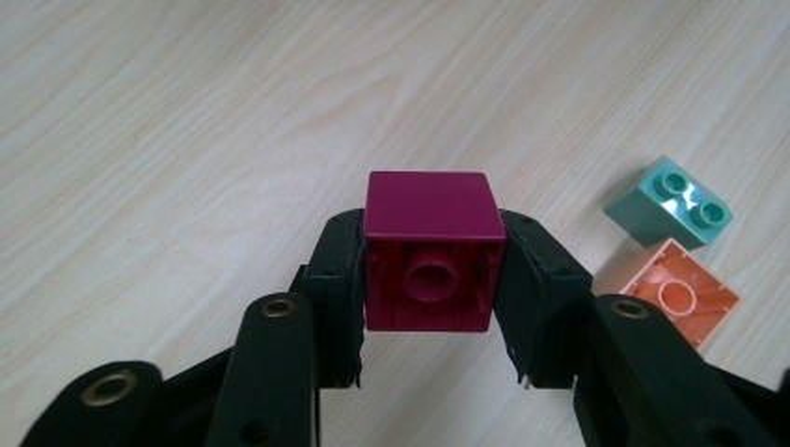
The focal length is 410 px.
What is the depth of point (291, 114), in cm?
19.9
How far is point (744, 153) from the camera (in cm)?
18.5
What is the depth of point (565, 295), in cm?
7.5
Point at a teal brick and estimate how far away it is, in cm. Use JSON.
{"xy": [669, 209], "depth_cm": 14.8}
